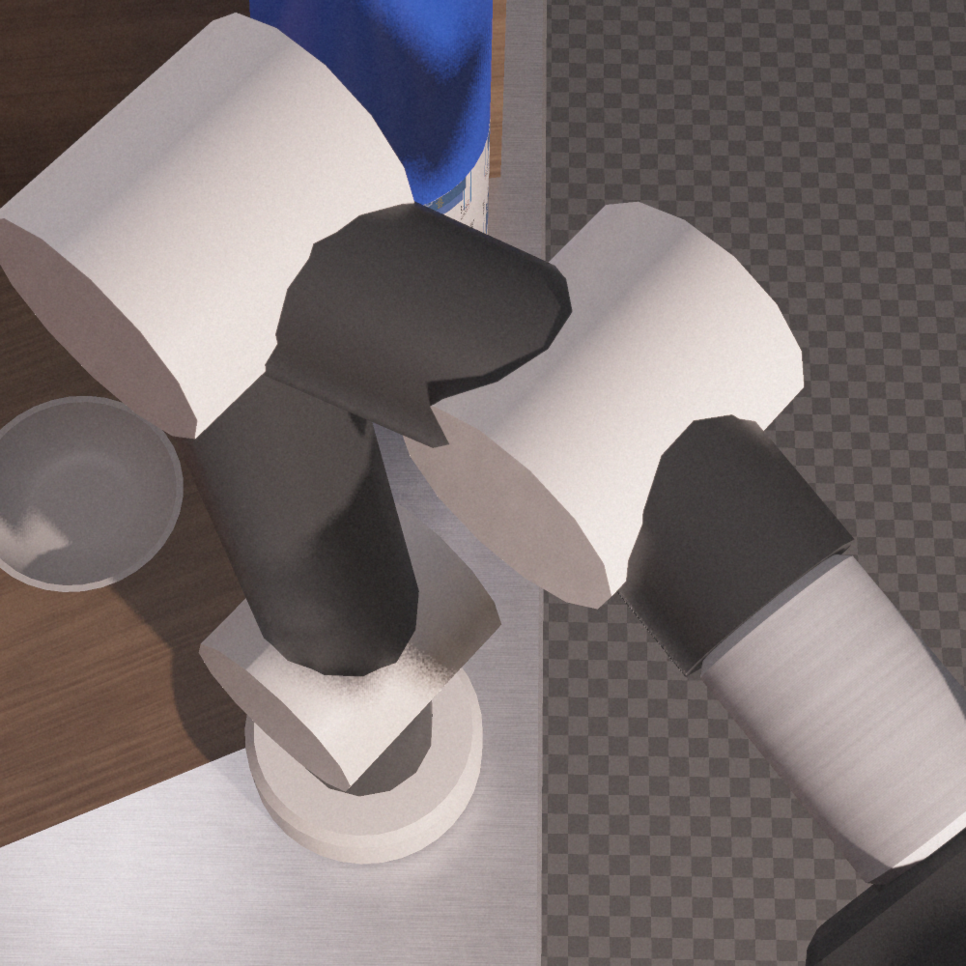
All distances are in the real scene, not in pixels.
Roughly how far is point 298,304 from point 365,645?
0.211 m

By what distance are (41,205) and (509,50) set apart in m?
0.562

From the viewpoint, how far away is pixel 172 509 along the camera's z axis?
92.2 cm

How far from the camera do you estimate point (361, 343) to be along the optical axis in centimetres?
53.2

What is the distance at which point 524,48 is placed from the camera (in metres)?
1.043

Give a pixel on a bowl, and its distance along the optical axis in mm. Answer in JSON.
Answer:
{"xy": [84, 494], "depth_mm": 942}

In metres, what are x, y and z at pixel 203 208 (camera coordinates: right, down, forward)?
(-0.067, -0.065, 0.510)

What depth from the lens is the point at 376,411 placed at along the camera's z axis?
54.7cm

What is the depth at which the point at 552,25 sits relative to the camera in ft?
6.372

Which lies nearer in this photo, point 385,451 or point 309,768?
point 309,768

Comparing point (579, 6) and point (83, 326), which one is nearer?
point (83, 326)

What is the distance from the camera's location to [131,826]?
88.8 centimetres

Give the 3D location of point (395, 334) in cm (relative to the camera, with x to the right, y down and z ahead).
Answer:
(-2.2, -3.7, 53.1)

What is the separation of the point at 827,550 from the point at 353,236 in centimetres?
14.2

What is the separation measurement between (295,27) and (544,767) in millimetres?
1000

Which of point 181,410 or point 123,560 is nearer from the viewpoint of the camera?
point 181,410

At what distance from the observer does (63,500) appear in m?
0.941

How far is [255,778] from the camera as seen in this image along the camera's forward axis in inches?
34.01
